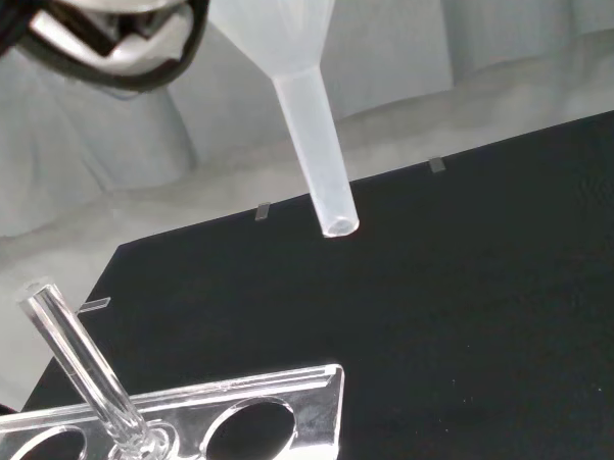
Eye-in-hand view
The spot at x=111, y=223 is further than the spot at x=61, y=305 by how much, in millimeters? 1041
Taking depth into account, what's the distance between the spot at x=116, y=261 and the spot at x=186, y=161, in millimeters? 270
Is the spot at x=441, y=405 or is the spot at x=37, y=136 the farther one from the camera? spot at x=37, y=136
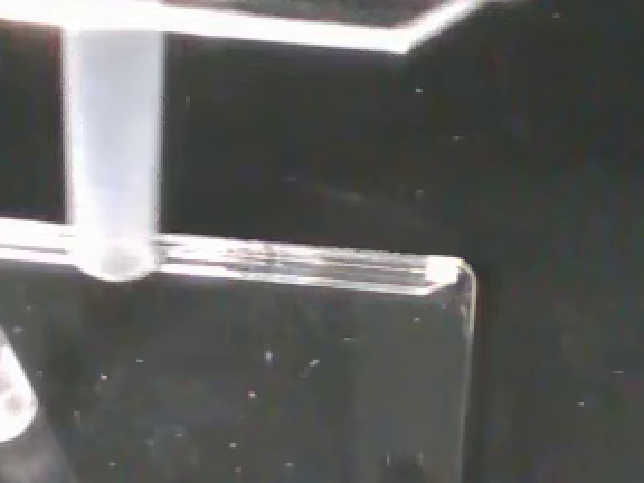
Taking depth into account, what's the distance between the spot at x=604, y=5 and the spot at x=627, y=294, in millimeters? 86
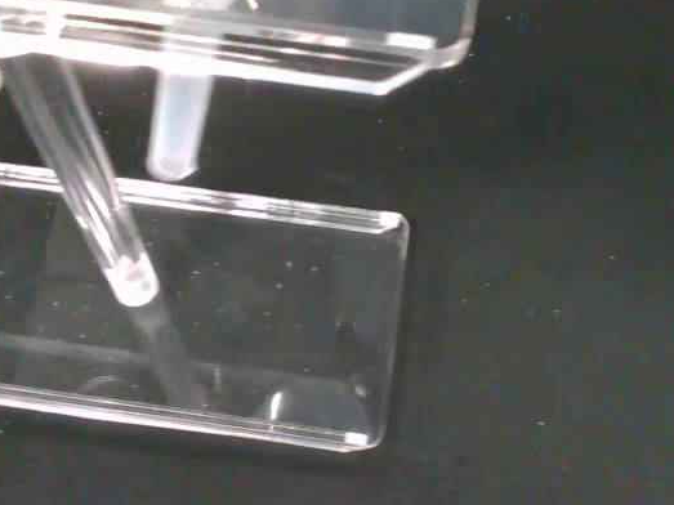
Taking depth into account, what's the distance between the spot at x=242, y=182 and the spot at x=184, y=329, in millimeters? 70
